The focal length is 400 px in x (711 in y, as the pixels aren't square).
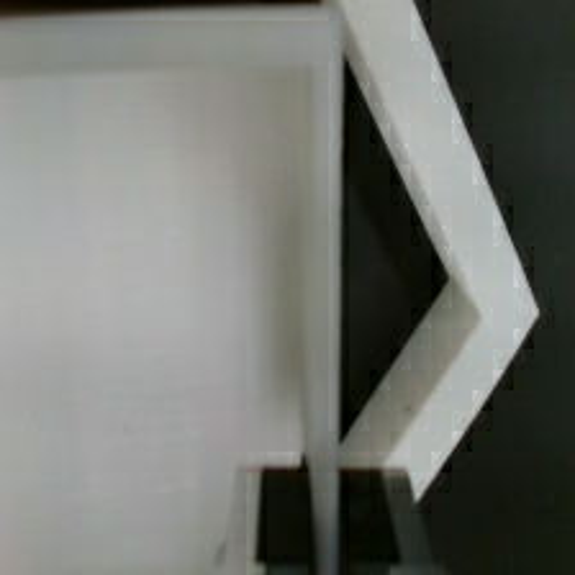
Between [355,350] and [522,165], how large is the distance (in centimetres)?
9.3

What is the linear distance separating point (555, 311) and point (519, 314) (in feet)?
0.17

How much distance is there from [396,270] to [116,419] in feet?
0.42

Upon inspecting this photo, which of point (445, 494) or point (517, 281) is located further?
point (445, 494)

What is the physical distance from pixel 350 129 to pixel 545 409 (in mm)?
139

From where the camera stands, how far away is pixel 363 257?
19.4 centimetres

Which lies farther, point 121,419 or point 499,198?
point 499,198

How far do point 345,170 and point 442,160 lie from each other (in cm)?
4.3

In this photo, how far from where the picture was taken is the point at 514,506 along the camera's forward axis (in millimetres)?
228

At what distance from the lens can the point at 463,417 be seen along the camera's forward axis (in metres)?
0.18

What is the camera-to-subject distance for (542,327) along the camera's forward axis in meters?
0.21

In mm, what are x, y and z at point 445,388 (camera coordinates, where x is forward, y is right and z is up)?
(178, 67, -26)

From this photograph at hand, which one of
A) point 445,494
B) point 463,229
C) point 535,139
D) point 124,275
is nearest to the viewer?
point 124,275

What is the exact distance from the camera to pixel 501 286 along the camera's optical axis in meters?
0.17

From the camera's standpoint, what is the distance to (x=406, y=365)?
0.649 ft

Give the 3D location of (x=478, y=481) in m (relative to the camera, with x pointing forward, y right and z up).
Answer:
(0.222, 0.102, -0.061)

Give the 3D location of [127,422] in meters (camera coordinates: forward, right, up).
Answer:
(0.141, -0.057, -0.027)

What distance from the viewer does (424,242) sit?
0.20 meters

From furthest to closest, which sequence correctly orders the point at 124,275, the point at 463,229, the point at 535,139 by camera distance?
the point at 535,139, the point at 463,229, the point at 124,275

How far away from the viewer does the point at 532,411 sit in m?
0.22

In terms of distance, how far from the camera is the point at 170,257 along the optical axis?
135mm

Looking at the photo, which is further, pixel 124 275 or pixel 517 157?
pixel 517 157

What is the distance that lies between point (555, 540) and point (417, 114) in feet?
0.59
